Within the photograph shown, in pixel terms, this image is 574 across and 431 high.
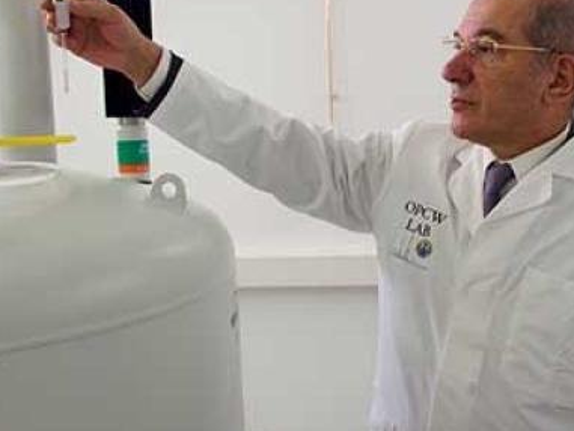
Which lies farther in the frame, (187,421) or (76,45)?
(76,45)

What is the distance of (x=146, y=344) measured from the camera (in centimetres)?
68

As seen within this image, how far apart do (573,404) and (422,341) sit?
0.24 meters

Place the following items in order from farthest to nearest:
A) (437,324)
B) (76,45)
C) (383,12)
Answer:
(383,12) > (437,324) > (76,45)

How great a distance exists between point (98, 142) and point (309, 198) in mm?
1041

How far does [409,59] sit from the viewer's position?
1.99m

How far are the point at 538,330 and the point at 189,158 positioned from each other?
1262 millimetres

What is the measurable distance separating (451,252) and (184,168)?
1121mm

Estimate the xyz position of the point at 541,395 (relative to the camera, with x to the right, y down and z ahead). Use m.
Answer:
(0.37, 0.26, 1.09)

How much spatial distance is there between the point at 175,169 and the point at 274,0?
1.76 feet

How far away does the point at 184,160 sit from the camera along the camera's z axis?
2136 millimetres

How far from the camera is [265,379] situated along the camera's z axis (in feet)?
7.04

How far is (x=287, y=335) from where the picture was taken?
83.4 inches

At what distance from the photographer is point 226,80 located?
6.80ft

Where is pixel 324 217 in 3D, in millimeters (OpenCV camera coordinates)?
(66, 4, 1330)

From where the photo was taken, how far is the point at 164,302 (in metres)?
0.70

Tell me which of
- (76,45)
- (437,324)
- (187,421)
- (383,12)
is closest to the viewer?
(187,421)

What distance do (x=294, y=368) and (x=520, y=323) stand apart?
1116 mm

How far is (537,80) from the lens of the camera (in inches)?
44.0

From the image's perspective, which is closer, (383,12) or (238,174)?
(238,174)

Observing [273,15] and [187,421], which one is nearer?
[187,421]

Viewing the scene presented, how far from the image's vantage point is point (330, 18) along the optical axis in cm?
200

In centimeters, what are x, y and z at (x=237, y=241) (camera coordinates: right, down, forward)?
(-14, 7, 214)
